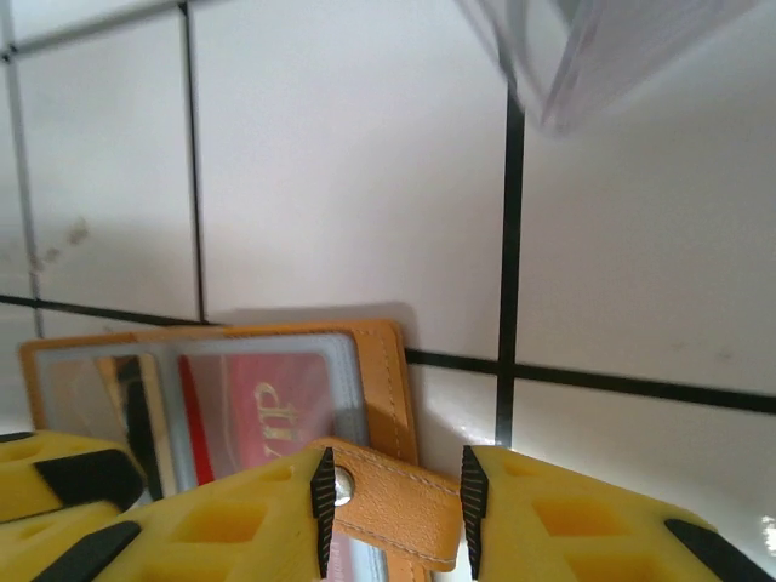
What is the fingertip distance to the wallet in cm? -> Around 8 centimeters
